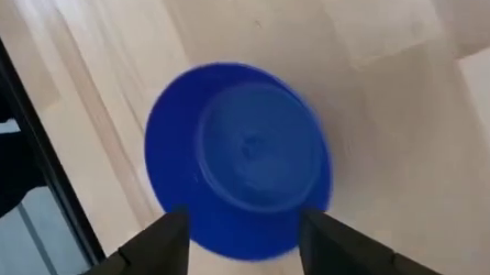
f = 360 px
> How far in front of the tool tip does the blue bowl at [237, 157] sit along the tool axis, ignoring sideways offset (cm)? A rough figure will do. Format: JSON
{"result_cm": 13}
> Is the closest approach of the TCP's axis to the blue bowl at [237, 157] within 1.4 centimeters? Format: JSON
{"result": false}
